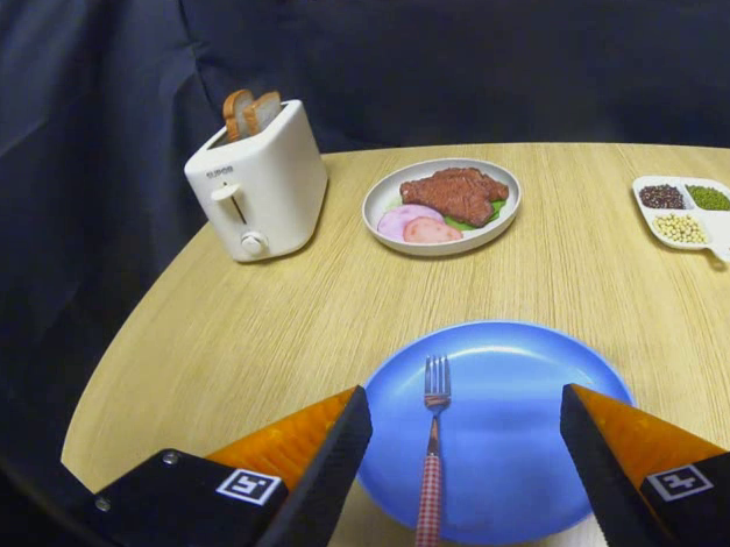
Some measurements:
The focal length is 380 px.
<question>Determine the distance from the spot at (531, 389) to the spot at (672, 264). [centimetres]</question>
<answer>The estimated distance from the spot at (672, 264) to the spot at (531, 389) is 22.2 cm.</answer>
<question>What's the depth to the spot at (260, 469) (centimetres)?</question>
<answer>From where the picture was taken, the spot at (260, 469) is about 9.4 cm away.</answer>
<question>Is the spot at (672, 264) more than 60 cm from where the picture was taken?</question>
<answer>Nope</answer>
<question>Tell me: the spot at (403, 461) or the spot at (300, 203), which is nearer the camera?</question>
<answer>Comparing the spot at (403, 461) and the spot at (300, 203), the smaller distance from the camera belongs to the spot at (403, 461).</answer>
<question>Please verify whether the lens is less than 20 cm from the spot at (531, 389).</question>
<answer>Nope</answer>
